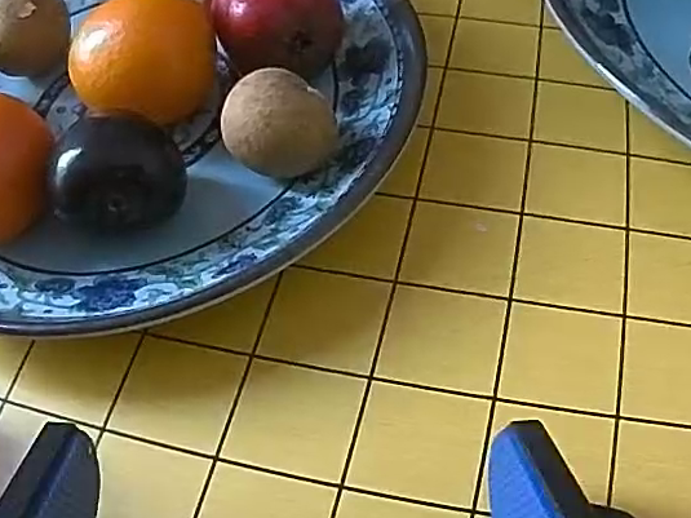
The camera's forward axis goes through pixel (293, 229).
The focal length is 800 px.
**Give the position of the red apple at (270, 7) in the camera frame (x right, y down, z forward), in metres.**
(-0.006, -0.050, 0.174)

